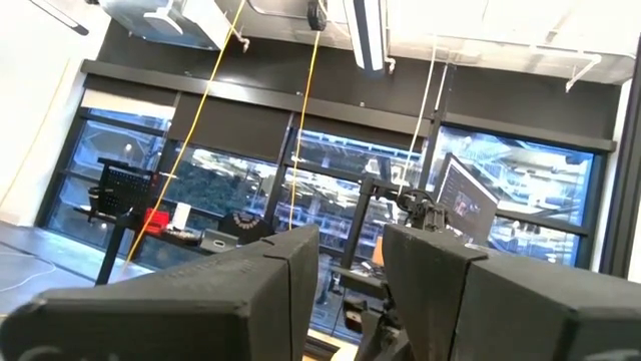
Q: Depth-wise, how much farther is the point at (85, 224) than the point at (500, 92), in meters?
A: Around 0.62 metres.
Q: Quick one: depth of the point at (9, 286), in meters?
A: Around 2.26 metres.
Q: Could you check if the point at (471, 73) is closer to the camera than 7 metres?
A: Yes.
